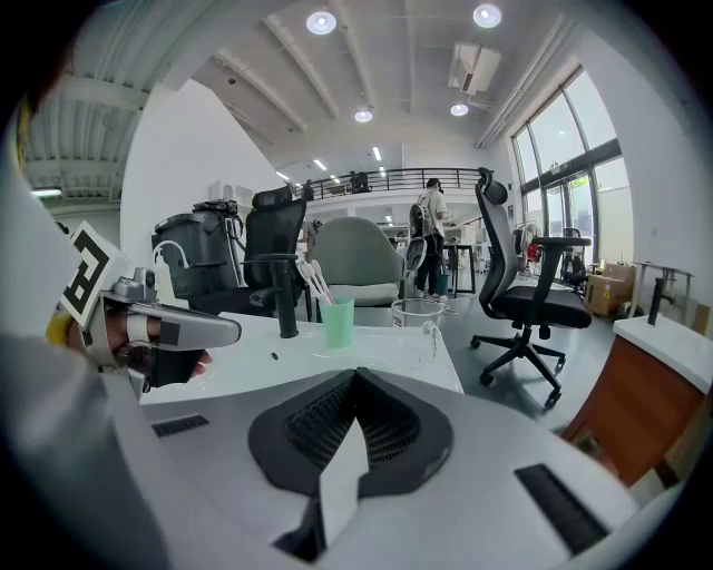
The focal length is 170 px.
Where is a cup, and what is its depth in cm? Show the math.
Position in the image: (335, 324)
Endpoints: (323, 323), (352, 323)
Apparent span = 352 − 323 = 29 px
Physical span ≈ 5.6 cm
Depth = focal length × physical span ÷ apparent span = 170 × 5.6 ÷ 29 = 32.8 cm
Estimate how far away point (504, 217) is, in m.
0.825
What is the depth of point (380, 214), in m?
5.415
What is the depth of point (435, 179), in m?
1.915
